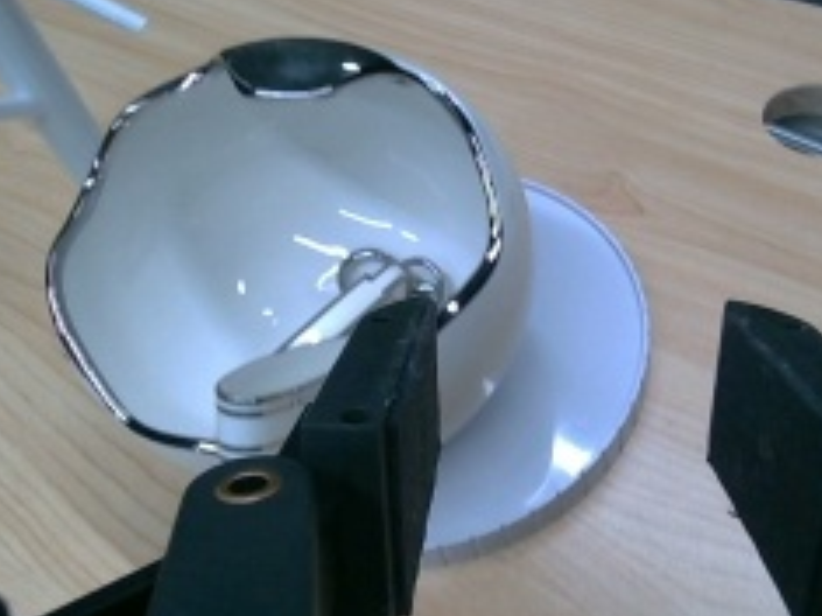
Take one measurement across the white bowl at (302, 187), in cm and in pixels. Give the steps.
Real size ~ 13.4 cm
Edge pixels: (49, 264), (526, 224)
Apparent size = sqrt((526 - 49)**2 + (264 - 224)**2) = 479 px
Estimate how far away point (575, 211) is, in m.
0.309
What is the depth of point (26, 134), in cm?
39.3
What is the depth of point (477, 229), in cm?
23.1
